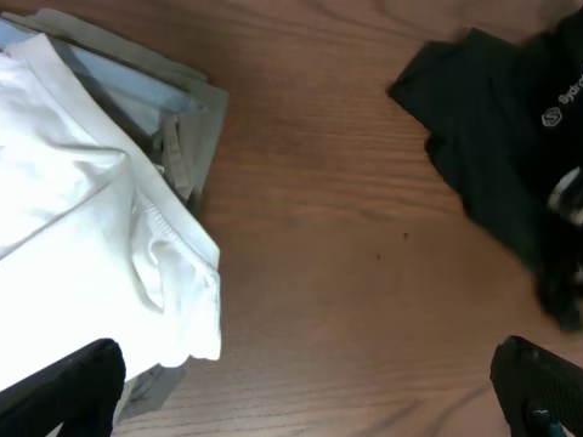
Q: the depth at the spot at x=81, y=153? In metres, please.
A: 0.246 metres
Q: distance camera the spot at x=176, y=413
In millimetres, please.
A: 327 millimetres
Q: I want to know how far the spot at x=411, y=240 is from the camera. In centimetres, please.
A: 40.2 centimetres
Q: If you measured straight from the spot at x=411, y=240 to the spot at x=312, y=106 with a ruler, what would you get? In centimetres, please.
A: 17.1 centimetres
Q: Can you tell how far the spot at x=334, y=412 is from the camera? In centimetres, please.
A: 35.7 centimetres
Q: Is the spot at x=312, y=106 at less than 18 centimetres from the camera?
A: no
